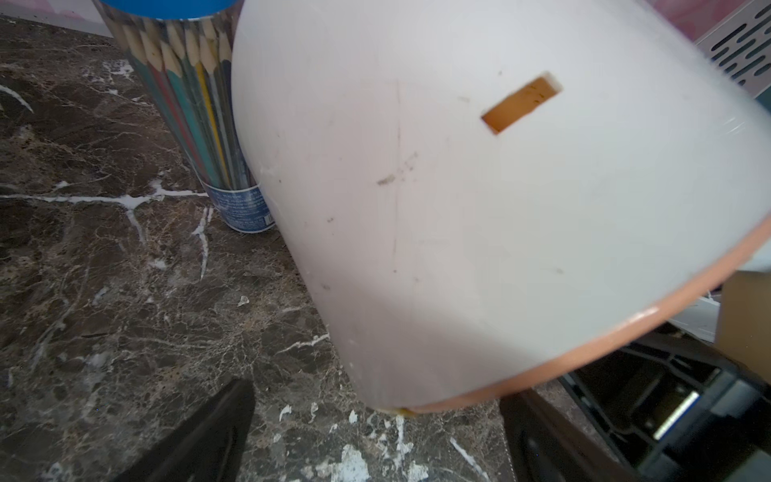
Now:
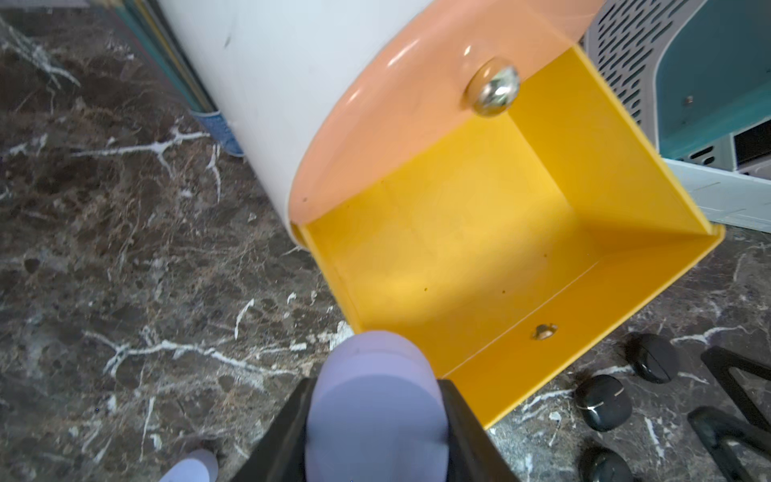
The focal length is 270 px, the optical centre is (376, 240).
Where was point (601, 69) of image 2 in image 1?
hidden
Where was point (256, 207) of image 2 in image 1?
[251, 288]
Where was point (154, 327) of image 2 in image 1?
[71, 464]
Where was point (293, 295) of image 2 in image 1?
[287, 409]
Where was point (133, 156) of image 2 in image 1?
[90, 208]
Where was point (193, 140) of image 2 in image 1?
[179, 199]
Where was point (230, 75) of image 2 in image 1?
[348, 190]
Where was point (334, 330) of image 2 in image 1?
[337, 458]
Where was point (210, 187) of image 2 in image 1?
[192, 259]
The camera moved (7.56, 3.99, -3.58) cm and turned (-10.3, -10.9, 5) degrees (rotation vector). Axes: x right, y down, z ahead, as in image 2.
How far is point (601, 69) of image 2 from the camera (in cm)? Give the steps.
Match in image 1: hidden, so can't triangulate
Depth by eye ≈ 35.6 cm
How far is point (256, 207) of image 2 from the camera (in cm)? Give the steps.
Match in image 1: (251, 288)
Lens distortion: small
Corrected for the turn = (251, 288) rotated by (10.3, 10.9, -5) degrees = (313, 245)
Shift in x = 313 - 256 = 57 px
Pixels from centre = 313 - 376 = -63 px
Depth = (focal length * move right - pixels from centre * move ahead) / shift = (270 * 7.56 - (-63) * (-3.58)) / 57 = (2041.2 - 225.54) / 57 = 1815.66 / 57 = 31.9 cm
